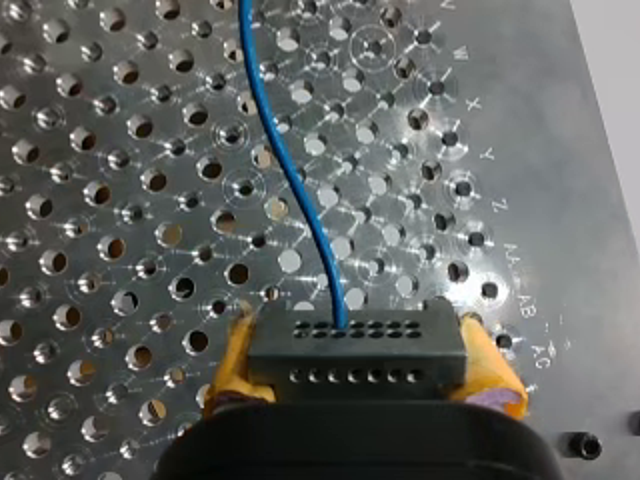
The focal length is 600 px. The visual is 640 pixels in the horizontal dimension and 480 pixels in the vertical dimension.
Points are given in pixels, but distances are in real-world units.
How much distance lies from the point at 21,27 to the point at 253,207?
0.104m

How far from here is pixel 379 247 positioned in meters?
0.225

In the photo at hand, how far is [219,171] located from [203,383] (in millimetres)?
77

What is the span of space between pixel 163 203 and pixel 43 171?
0.043 m

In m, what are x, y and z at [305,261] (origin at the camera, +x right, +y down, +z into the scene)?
(-0.006, 0.008, 0.222)

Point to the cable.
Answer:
(307, 207)

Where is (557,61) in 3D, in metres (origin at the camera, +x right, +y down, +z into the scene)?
(0.093, -0.070, 0.235)

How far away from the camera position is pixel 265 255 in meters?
0.222

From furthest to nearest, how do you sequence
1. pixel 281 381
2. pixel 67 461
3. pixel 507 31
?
pixel 507 31 > pixel 67 461 > pixel 281 381

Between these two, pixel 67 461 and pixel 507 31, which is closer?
pixel 67 461

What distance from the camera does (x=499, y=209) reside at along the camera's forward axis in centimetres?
22.9

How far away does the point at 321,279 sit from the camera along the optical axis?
22.2cm

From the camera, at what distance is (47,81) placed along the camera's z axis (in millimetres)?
221

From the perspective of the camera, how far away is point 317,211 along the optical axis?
22.4 cm

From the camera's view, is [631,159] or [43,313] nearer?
[43,313]

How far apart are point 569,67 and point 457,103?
48 mm

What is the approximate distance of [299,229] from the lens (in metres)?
0.223

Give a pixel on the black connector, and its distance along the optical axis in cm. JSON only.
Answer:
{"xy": [361, 351], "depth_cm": 10.7}

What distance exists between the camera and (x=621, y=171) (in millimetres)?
242
